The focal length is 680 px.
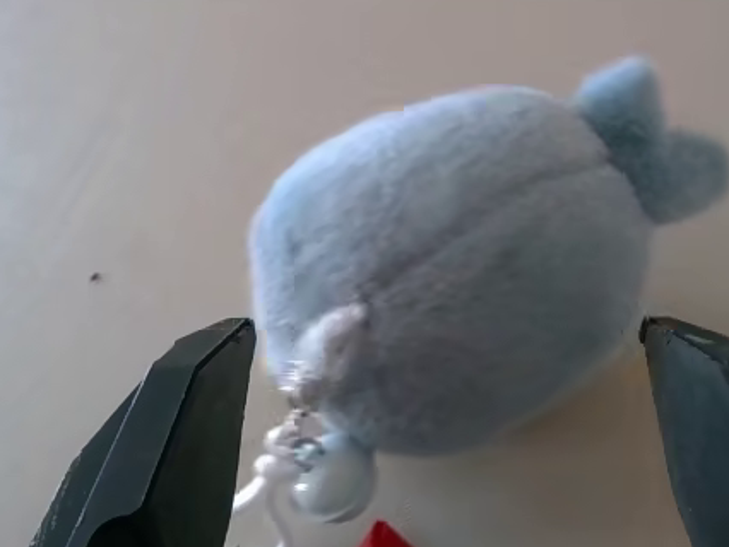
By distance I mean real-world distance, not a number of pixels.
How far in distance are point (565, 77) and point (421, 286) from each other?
0.486 ft

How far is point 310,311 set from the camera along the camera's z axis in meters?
0.12

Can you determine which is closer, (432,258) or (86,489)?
(86,489)

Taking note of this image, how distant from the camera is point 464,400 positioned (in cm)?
11.9

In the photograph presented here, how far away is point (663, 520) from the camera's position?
0.465 ft

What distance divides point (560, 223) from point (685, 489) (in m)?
0.05

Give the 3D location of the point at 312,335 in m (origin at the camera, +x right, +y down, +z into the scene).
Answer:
(-0.009, 0.011, 0.120)

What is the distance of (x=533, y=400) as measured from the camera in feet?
0.41

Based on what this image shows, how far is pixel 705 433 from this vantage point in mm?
95

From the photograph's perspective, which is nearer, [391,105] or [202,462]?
[202,462]

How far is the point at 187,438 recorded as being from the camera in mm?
88

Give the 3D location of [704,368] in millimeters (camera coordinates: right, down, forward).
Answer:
(51, 14, 98)

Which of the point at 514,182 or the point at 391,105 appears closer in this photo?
the point at 514,182

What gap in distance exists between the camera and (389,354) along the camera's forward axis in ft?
0.38

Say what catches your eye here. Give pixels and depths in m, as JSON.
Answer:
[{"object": "grey plush", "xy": [456, 267], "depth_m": 0.113}]

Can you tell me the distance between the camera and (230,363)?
108 millimetres

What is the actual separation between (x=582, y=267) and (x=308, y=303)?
4.8 centimetres
